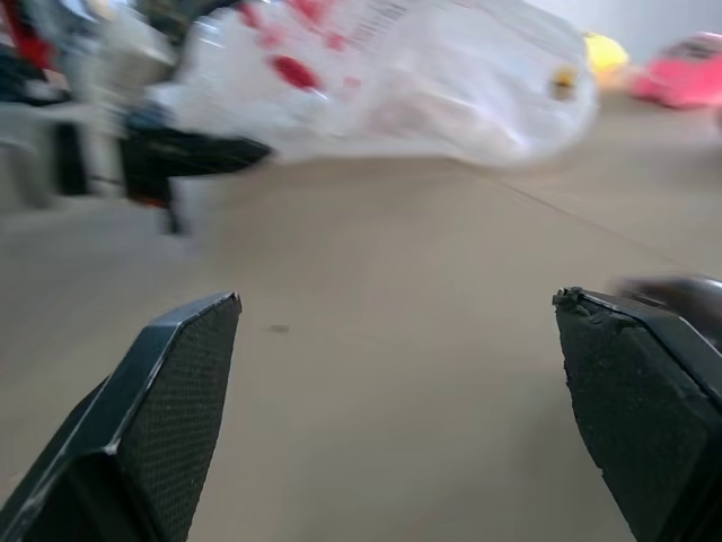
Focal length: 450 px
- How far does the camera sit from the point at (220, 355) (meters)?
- approximately 0.089 meters
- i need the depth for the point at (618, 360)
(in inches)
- approximately 2.9 inches
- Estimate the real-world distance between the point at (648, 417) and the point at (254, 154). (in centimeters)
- approximately 26.0 centimeters
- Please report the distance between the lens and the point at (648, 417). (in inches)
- approximately 2.6 inches
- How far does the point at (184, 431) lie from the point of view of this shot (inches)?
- approximately 2.8 inches
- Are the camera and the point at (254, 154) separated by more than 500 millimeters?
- no
